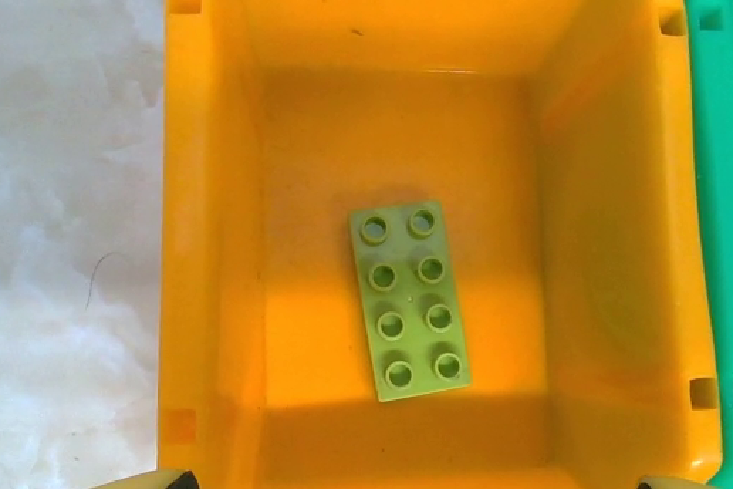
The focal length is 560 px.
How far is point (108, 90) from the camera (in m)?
0.19
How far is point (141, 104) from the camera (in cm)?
19.1
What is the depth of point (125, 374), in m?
0.18
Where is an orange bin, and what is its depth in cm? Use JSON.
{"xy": [509, 87], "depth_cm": 20.5}
